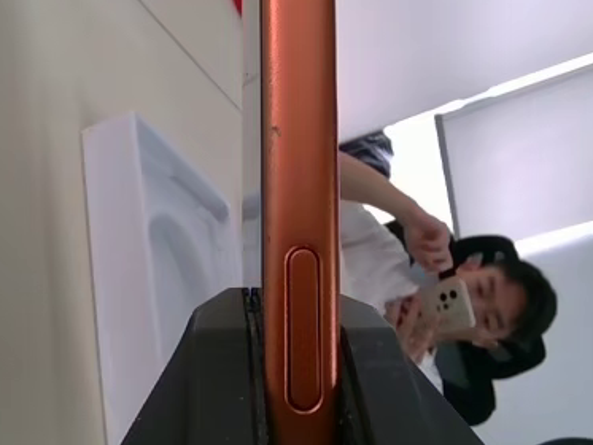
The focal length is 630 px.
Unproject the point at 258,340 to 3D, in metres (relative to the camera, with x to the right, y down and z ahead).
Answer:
(-0.005, 0.014, 0.075)

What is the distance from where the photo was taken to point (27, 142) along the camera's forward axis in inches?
7.20

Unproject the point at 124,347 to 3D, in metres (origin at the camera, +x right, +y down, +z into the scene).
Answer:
(-0.055, 0.040, 0.198)

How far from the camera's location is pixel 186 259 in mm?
286

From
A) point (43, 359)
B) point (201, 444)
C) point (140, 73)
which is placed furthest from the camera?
point (140, 73)

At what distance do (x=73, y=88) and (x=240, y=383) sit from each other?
18.4 cm

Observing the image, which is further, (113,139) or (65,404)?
(113,139)

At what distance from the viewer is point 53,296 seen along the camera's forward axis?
17.1cm

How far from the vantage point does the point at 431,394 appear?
0.070 meters

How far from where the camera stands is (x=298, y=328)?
7.0cm

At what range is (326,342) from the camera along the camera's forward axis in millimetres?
70

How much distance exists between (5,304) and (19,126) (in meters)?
0.060

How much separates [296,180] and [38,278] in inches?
4.70

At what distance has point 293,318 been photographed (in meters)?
0.070

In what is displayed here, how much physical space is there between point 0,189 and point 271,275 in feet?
0.393

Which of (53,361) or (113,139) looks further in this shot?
(113,139)

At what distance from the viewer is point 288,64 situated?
76 mm

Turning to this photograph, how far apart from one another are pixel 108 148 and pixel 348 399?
180mm

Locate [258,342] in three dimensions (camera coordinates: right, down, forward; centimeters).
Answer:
(-0.5, 1.4, 7.5)

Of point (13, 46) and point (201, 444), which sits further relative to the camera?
point (13, 46)

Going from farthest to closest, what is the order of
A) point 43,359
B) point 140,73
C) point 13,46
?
point 140,73, point 13,46, point 43,359

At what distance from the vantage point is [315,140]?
0.075 m

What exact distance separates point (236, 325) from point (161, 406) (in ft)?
0.049
